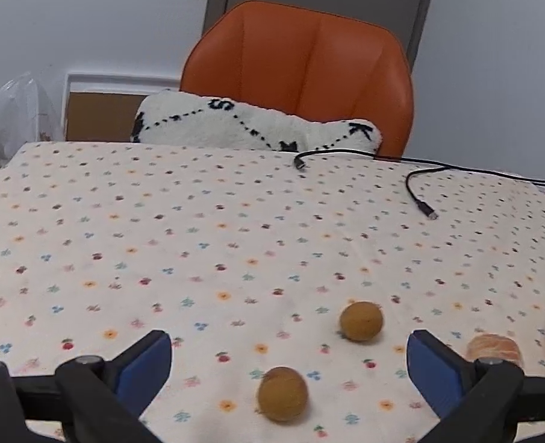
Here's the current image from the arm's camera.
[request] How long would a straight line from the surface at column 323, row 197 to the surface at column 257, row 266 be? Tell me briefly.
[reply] Roughly 14.5 centimeters in a straight line.
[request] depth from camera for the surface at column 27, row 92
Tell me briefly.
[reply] 129.7 centimeters.
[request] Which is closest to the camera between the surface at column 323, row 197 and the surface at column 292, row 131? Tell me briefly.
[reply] the surface at column 323, row 197
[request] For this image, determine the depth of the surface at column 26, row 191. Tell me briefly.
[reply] About 35.7 centimeters.
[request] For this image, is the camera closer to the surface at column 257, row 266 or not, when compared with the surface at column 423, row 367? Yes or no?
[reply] no
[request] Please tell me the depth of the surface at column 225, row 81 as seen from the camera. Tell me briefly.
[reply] Approximately 88.7 centimeters.
